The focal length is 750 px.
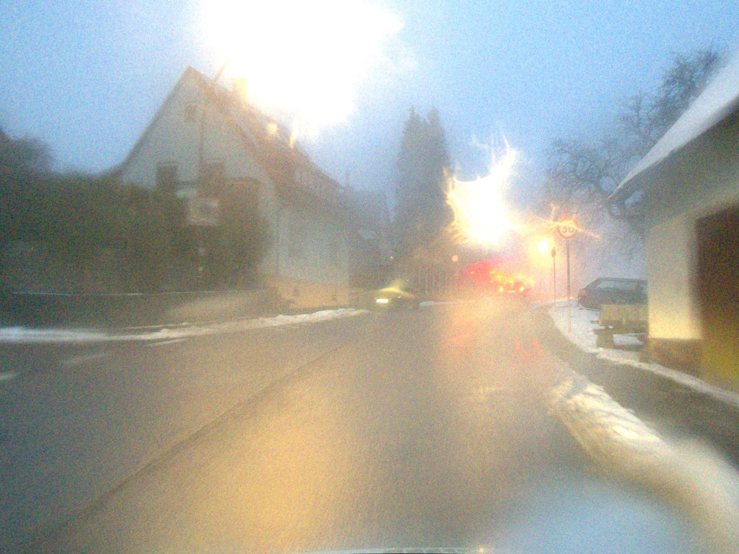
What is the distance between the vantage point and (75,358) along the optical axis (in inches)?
526

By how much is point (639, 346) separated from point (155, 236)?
12.7 m

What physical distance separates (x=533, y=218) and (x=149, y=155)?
20581 millimetres

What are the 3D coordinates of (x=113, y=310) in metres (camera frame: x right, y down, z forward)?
(-6.25, 0.78, 18.54)

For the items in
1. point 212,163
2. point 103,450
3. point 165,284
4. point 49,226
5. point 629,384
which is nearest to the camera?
point 103,450

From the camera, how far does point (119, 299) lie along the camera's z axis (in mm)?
18620

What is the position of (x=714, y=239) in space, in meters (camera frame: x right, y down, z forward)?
(4.76, -0.49, 10.07)

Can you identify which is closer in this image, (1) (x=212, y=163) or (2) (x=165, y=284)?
(2) (x=165, y=284)

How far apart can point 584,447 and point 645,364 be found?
616 cm

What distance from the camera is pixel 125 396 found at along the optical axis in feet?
31.5

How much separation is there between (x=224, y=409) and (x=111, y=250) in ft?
42.1

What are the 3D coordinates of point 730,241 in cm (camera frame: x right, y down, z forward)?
(473, -45, 957)

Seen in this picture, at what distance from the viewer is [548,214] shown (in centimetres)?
1929

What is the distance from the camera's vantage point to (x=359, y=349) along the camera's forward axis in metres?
15.3

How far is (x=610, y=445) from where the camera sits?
6.61 meters

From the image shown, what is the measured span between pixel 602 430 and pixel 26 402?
6.65 meters

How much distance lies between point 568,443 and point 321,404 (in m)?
3.30

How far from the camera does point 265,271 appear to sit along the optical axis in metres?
31.8

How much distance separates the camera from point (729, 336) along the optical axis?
31.8 feet

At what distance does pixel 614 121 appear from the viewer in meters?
30.8

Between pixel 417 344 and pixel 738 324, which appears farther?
pixel 417 344

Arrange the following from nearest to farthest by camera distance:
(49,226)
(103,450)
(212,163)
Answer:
1. (103,450)
2. (49,226)
3. (212,163)

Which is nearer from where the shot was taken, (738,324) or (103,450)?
(103,450)
